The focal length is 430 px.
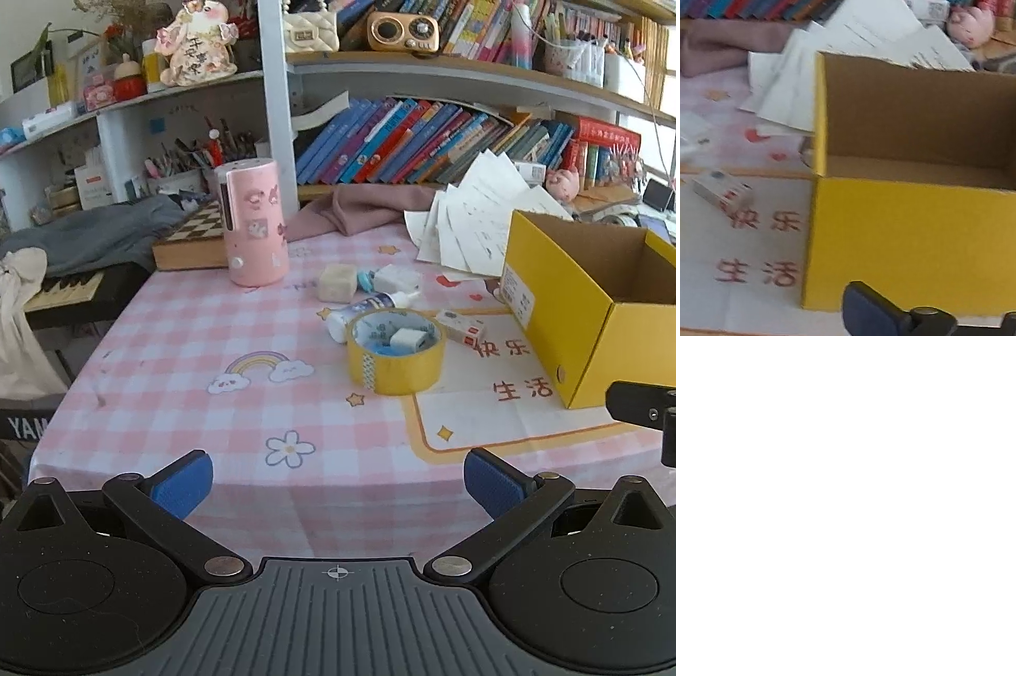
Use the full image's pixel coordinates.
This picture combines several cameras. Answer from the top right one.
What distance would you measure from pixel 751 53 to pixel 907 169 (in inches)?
12.61

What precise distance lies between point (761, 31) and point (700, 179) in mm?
364

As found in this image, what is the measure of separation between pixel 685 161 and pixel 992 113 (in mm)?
337

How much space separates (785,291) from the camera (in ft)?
1.030

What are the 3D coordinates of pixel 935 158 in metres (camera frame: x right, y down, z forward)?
(0.097, -0.011, 0.468)

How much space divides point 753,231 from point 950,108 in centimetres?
23.5

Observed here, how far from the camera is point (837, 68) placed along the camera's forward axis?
39.5 centimetres

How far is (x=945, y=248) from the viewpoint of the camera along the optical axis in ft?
0.869

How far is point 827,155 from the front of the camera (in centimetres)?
44.5

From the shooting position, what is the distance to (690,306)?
11.27 inches

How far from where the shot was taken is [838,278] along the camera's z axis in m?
0.280

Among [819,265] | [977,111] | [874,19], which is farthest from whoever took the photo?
[874,19]

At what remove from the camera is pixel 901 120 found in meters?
0.435

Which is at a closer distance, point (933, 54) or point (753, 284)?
point (753, 284)

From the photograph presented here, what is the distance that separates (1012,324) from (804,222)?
30.4 cm

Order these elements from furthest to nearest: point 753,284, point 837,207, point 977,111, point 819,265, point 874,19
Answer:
point 874,19
point 977,111
point 753,284
point 819,265
point 837,207

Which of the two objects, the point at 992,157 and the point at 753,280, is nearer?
the point at 753,280

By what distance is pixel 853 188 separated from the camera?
0.786 ft

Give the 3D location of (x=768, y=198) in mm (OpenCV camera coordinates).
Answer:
(-76, 29, 403)

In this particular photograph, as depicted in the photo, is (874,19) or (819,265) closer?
(819,265)

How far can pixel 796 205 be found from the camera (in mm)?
400

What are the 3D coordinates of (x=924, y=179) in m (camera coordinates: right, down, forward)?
(0.083, 0.011, 0.459)

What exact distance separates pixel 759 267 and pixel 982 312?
0.596ft
